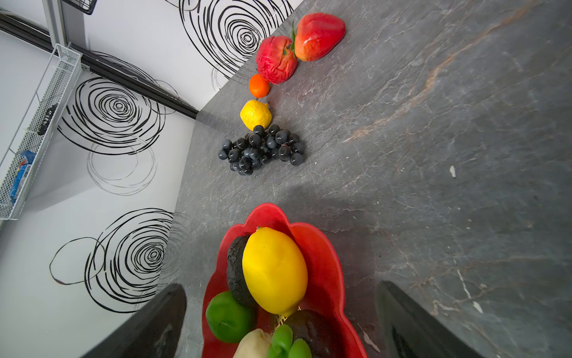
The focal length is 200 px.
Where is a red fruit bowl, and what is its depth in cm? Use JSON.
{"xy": [326, 282], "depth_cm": 20.6}
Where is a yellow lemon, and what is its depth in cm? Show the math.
Location: (275, 269)
Edges: (242, 259), (307, 284)
Apparent size = √((307 - 242)² + (284 - 259)²) = 70 px
Physical size ≈ 7.4 cm
Depth = focal length × physical size / apparent size = 200 × 7.4 / 70 = 21.1 cm
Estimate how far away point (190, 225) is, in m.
0.565
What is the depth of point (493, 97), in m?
0.154
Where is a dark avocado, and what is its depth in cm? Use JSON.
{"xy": [310, 326], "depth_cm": 17.2}
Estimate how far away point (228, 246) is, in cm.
30.0
